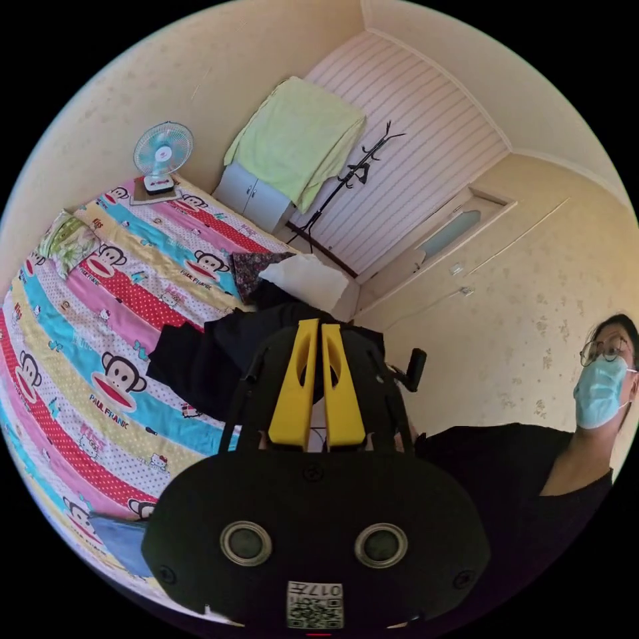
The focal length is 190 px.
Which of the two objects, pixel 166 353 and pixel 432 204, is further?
pixel 432 204

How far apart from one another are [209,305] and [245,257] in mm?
354

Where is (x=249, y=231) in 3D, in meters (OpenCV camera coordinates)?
(-0.466, -0.611, 1.057)

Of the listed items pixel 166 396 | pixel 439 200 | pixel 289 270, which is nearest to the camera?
pixel 166 396

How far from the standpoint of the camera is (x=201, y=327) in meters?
0.661

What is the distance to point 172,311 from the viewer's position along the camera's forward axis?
614mm

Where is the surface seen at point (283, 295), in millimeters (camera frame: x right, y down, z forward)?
(-159, -132, 765)

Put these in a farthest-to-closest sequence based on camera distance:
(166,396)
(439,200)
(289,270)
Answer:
(439,200) > (289,270) > (166,396)

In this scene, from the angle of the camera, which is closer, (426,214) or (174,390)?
(174,390)

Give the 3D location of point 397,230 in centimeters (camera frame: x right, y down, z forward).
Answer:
(96.5, -124.0, 212.3)

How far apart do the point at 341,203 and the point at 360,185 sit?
0.311 metres

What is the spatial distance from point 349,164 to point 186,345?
2214mm

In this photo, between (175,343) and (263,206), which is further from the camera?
(263,206)

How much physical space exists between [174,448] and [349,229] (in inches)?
100.34

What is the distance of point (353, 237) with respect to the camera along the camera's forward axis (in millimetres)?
2264

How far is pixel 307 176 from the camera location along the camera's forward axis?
1.522 meters

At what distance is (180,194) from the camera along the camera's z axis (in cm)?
87.3

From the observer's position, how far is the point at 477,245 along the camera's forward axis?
115.9cm

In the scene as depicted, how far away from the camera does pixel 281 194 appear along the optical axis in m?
1.664

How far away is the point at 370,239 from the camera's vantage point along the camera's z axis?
226.3cm

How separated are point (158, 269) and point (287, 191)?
1.577 metres

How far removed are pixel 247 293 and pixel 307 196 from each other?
1.556 meters

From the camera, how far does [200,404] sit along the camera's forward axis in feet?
1.754
